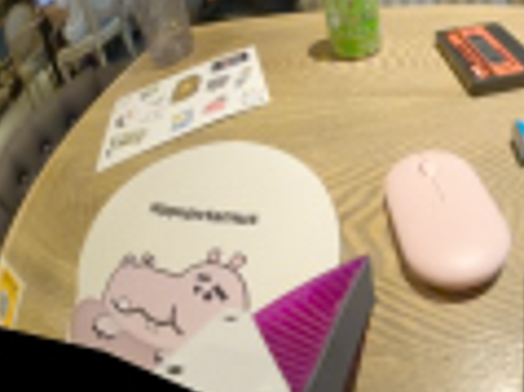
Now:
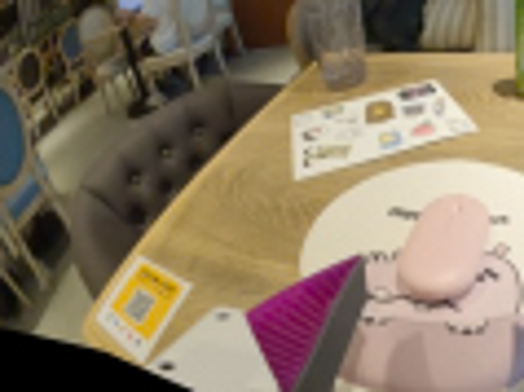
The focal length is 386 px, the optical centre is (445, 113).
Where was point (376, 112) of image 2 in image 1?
[184, 88]
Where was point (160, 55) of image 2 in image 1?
[71, 44]
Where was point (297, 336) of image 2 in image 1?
on the gripper
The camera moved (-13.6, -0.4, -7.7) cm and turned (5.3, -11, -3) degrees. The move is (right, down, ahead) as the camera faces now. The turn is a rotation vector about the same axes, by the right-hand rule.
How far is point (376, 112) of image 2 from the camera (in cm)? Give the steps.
Match in image 1: (184, 88)
Lens distortion: too large to triangulate
Depth by eye: about 49.9 cm
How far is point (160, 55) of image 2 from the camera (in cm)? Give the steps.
Match in image 1: (71, 44)
Lens distortion: too large to triangulate
Depth by eye: about 204.3 cm
